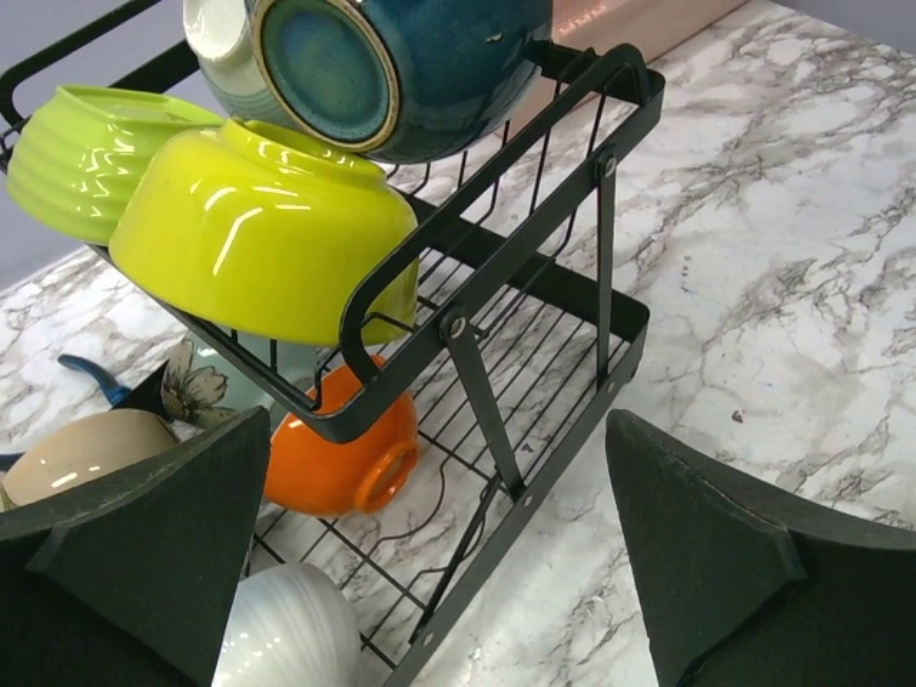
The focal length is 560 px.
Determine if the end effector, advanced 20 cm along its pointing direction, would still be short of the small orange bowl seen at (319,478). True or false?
false
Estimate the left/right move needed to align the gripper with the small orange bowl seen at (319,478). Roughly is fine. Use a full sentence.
The off-center distance of the small orange bowl seen at (319,478) from the gripper centerline is 0.08 m left.
